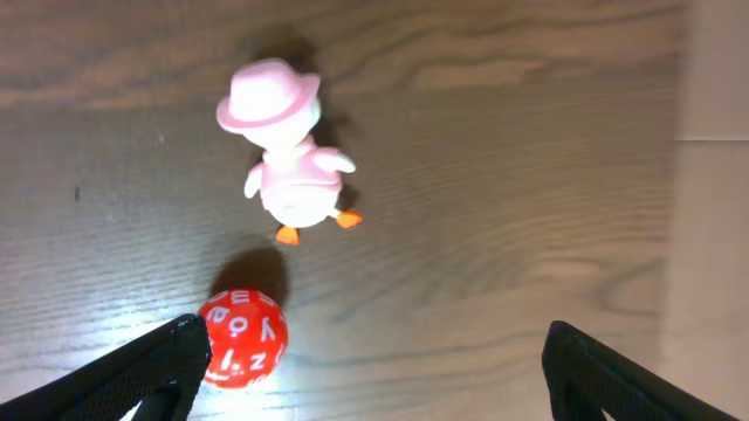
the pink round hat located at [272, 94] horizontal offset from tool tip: 0.06 m left
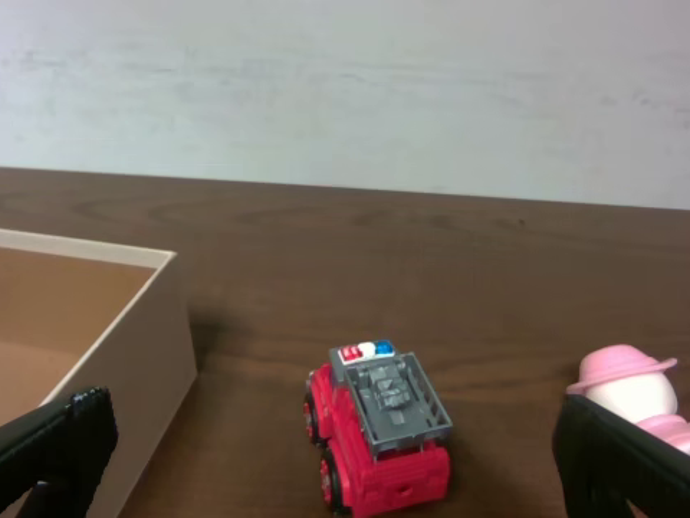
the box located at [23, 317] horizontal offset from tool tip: 0.22 m left
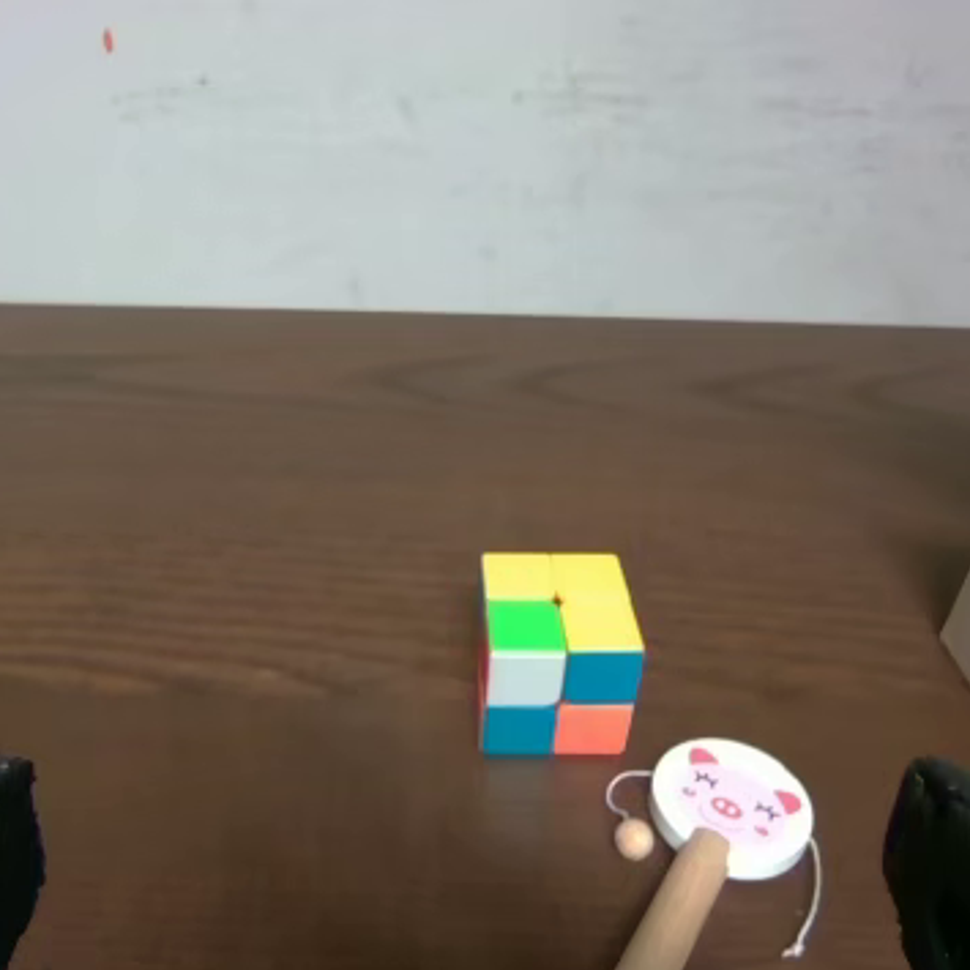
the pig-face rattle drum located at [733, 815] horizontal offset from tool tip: 0.09 m right
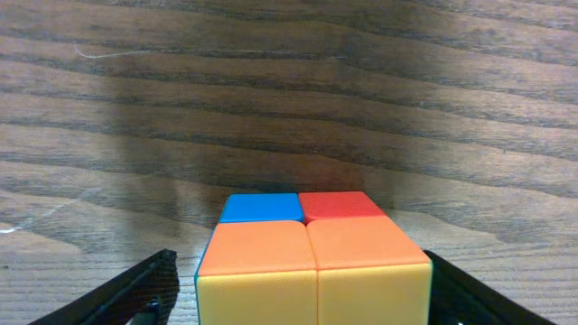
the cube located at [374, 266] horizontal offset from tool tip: 0.02 m right
